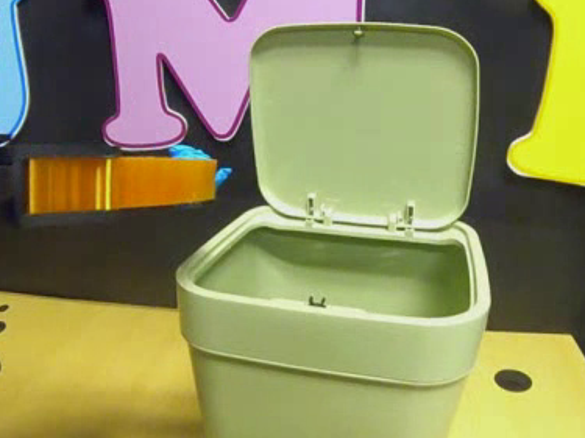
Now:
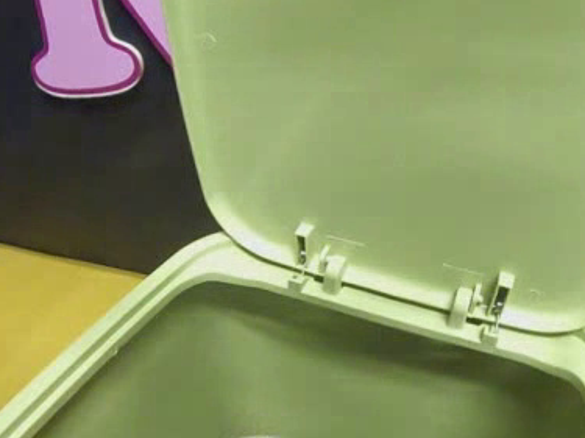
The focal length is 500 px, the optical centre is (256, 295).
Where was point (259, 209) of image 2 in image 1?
[285, 189]
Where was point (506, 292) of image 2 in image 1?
[412, 209]
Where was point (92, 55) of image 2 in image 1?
[152, 120]
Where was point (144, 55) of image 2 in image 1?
[189, 121]
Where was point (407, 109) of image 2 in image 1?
[357, 132]
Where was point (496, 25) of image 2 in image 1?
[391, 93]
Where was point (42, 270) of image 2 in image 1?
[59, 307]
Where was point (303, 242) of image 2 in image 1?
[311, 202]
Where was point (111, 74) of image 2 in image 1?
[163, 134]
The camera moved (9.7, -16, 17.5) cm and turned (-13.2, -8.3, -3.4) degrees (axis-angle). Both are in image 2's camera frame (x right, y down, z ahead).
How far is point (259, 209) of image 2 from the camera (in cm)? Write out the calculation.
Same point in image 1: (285, 189)
Lens distortion: too large to triangulate
Estimated depth: about 22.7 cm
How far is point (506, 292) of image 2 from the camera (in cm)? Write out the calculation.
Same point in image 1: (412, 209)
Lens distortion: too large to triangulate
Estimated depth: about 18.3 cm
